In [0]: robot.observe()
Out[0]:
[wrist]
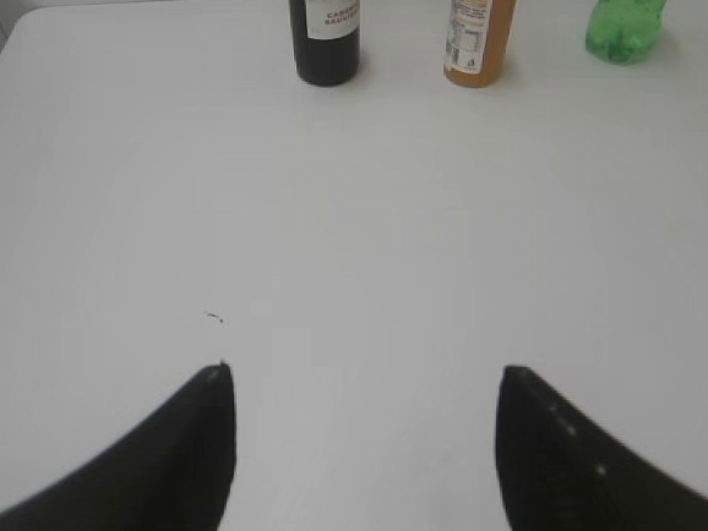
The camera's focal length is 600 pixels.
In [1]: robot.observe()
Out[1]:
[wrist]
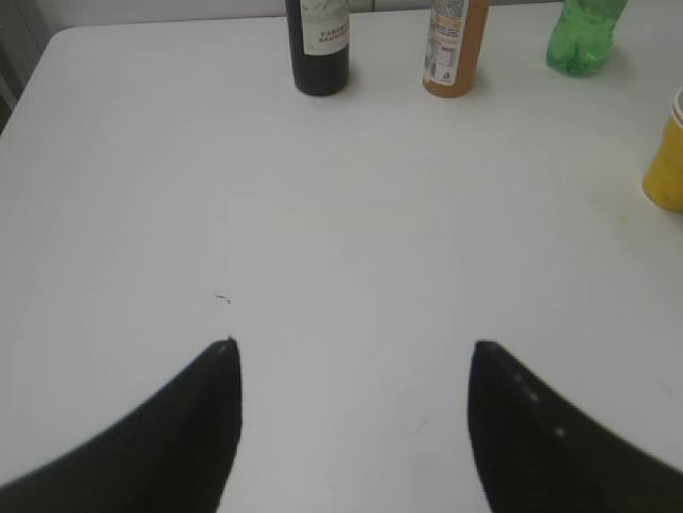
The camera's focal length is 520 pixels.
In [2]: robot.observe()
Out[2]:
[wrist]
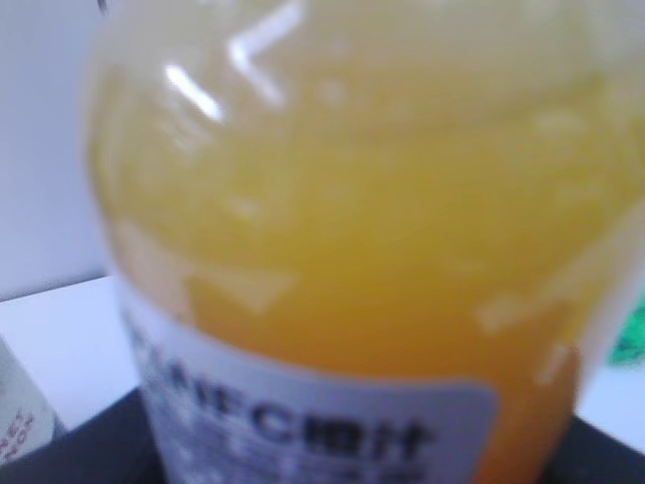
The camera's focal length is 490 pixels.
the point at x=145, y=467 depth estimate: 0.064 m
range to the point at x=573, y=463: 0.066 m
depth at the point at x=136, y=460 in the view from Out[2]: 0.065 m
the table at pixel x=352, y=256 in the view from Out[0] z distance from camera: 0.421 m
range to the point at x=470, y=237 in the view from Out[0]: 0.431 m
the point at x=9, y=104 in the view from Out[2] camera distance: 0.253 m
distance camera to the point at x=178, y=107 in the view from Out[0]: 0.523 m
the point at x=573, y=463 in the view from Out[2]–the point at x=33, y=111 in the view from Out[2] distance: 0.283 m
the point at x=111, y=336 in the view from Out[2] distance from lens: 0.268 m
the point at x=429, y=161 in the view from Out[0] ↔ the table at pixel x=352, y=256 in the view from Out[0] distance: 0.116 m
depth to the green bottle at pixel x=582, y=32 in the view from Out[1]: 0.527 m
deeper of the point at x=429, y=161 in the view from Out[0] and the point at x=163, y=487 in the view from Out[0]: The point at x=429, y=161 in the view from Out[0]
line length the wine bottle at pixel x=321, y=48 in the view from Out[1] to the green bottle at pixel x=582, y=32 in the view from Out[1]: 0.261 m
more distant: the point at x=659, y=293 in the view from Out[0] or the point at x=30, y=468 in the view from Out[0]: The point at x=659, y=293 in the view from Out[0]
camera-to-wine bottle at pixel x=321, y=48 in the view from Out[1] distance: 0.505 m
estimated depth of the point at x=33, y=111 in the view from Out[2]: 0.259 m
